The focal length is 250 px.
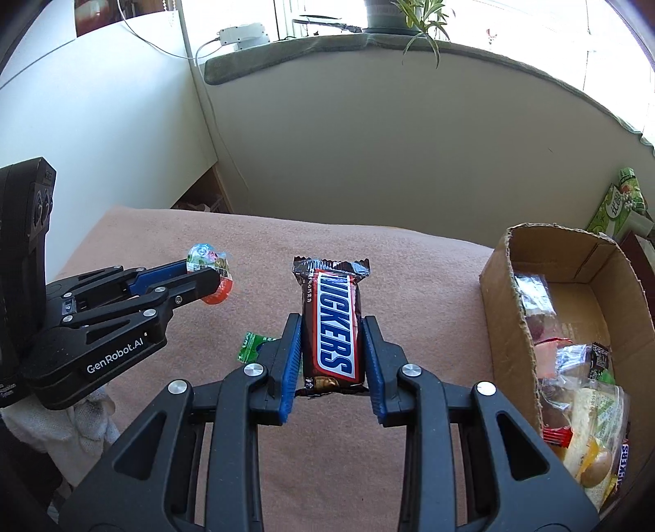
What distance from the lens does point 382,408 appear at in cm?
6.8

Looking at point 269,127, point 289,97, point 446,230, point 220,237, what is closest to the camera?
point 220,237

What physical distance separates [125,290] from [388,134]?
1.795ft

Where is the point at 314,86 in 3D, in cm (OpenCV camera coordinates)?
(-3.3, -37.3, 45.5)

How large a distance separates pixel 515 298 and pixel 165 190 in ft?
2.263

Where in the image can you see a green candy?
(255, 346)

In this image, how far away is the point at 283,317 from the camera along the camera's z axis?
0.611 feet

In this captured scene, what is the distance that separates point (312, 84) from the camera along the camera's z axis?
45.3 centimetres

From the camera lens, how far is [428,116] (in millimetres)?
442

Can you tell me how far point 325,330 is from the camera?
0.336ft

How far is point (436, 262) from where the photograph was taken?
203 millimetres

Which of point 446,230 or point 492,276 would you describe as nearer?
point 492,276

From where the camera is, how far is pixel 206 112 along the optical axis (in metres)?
0.556

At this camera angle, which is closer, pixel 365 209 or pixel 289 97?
pixel 289 97

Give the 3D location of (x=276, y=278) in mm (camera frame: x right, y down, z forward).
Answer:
(-45, 17, 211)

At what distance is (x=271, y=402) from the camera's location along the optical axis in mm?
68

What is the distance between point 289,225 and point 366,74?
1.286ft

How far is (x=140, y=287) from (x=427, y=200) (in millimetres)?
625

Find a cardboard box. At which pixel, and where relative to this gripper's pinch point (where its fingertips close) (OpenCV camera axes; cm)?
[508, 311], offset (10.4, -0.5, -1.1)
